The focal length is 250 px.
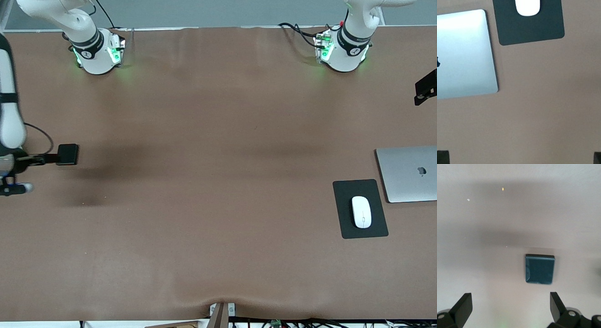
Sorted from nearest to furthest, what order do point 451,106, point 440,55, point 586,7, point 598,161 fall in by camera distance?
point 598,161 → point 586,7 → point 440,55 → point 451,106

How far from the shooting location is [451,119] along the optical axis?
0.68 metres

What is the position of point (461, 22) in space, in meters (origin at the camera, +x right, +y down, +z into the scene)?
(-0.140, -0.144, 0.600)

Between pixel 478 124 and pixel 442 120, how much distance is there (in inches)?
3.88

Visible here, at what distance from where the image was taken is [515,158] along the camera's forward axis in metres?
0.69

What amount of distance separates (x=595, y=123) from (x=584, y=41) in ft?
0.73

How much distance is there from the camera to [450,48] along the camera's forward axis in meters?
0.62

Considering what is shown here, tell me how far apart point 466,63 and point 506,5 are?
0.579 feet

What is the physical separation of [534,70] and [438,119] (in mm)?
294

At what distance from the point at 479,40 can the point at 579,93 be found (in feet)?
0.94

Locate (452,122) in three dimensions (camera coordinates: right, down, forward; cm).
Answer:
(-18.0, 11.0, 68.3)

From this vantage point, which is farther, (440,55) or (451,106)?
(451,106)

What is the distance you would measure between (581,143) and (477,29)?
1.341 feet

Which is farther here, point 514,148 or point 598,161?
point 514,148

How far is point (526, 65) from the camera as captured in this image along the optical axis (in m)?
0.62

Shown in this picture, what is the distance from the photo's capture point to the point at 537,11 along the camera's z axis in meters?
0.57

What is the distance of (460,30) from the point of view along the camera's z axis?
605mm

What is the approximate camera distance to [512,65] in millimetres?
627

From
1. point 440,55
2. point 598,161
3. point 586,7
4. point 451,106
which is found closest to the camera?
point 598,161

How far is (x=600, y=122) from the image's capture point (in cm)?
64.5

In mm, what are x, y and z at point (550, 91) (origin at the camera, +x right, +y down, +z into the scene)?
(84, 25, 635)

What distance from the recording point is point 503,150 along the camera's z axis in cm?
69.2

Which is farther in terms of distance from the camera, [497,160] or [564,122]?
[497,160]
